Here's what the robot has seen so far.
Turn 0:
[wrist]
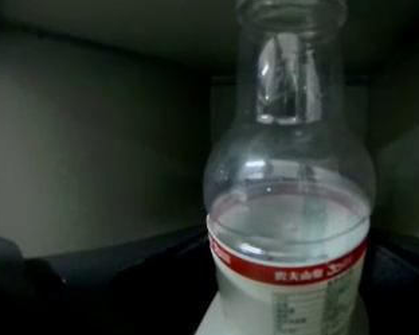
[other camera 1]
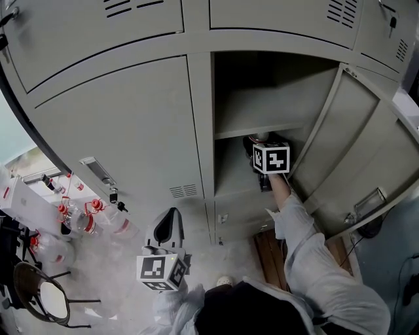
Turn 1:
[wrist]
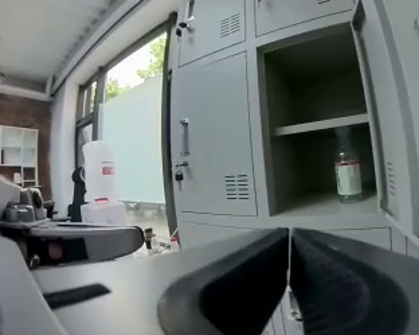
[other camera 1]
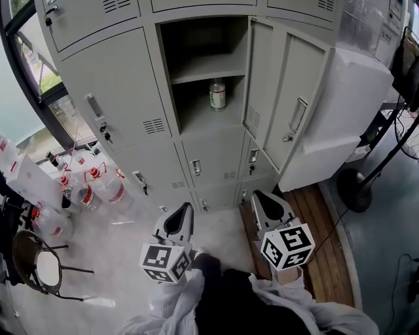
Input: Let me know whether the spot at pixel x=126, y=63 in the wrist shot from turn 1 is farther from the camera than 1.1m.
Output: yes
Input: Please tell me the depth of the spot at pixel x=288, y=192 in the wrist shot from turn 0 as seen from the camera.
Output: 0.061m
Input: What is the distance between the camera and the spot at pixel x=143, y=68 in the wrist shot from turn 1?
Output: 2.242m
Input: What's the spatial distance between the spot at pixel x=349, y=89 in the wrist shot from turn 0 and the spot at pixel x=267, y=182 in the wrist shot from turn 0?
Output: 0.295m
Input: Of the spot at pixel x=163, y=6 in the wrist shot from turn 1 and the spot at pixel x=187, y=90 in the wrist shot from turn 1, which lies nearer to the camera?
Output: the spot at pixel x=187, y=90 in the wrist shot from turn 1
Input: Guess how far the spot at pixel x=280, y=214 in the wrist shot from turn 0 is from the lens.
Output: 0.061m
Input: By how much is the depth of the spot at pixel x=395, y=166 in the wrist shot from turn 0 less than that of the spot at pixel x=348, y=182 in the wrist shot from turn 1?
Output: 0.271m
